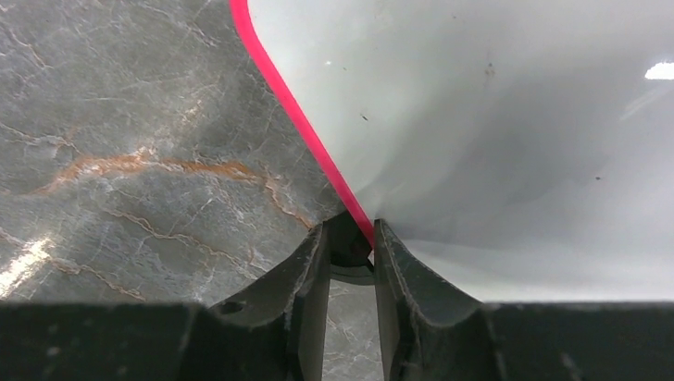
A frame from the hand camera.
the spot at column 610, row 190 depth ... 150 mm.
the spot at column 72, row 348 distance from viewpoint ... 34 mm.
lens-to-spot at column 329, row 30 distance ... 134 mm.
range the spot at column 329, row 30 to the spot at column 72, row 348 ... 121 mm.
